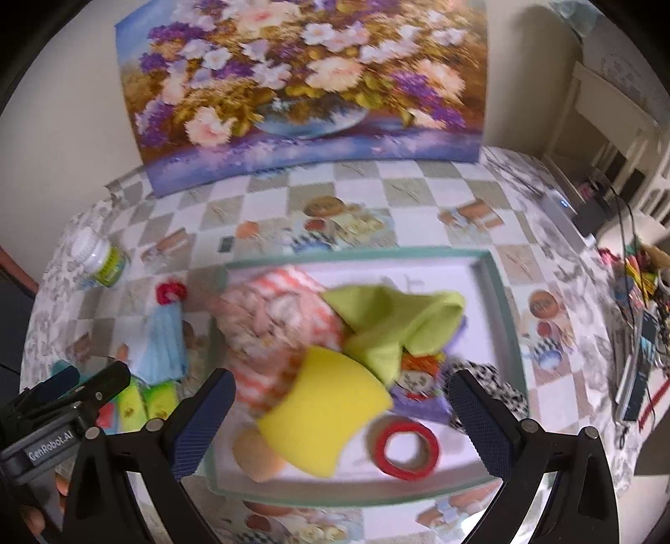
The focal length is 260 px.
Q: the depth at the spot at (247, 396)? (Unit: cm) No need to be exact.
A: 21
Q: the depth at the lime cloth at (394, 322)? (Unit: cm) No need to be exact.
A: 18
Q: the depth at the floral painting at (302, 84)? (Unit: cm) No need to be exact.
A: 27
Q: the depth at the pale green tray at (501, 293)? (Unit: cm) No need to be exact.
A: 23
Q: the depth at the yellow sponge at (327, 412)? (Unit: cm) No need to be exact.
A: 17
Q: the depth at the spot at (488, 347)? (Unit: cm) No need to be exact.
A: 23
